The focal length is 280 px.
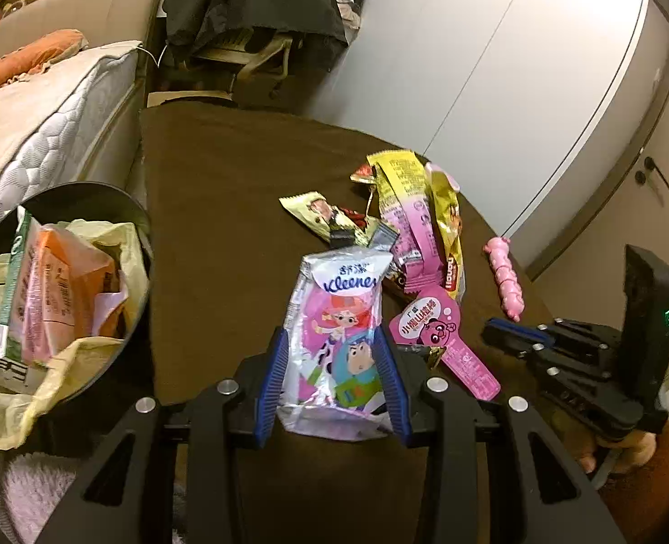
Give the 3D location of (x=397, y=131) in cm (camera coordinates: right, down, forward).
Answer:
(23.4, -51.1, 90.7)

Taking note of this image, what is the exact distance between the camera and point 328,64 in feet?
2.91

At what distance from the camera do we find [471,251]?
35.5 centimetres

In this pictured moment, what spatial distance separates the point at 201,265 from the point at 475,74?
86.8 centimetres

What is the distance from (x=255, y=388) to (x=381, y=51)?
127.0cm

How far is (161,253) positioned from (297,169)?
0.18 metres

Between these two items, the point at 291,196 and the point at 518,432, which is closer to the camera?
the point at 518,432

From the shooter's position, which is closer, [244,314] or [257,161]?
[244,314]

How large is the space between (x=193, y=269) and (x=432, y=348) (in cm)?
15.9

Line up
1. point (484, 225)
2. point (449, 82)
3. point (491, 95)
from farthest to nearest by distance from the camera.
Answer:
point (449, 82), point (491, 95), point (484, 225)

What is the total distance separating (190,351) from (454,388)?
4.87 inches

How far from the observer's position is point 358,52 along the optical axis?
1.00 m

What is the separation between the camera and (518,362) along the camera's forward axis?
240mm

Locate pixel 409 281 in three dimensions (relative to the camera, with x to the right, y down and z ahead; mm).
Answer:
(52, 7, 189)

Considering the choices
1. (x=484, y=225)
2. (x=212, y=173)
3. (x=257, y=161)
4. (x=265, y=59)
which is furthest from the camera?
(x=265, y=59)

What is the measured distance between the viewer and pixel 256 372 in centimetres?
8.5

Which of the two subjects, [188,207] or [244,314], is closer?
[244,314]

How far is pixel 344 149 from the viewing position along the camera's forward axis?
1.232ft

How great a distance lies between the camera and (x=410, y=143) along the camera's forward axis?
0.87 metres

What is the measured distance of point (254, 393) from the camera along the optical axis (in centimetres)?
7.6

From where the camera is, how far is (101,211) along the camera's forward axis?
0.19 metres

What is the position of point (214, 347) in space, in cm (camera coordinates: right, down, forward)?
(-6.4, 4.0, 13.4)

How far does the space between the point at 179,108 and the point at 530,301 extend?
1.912ft
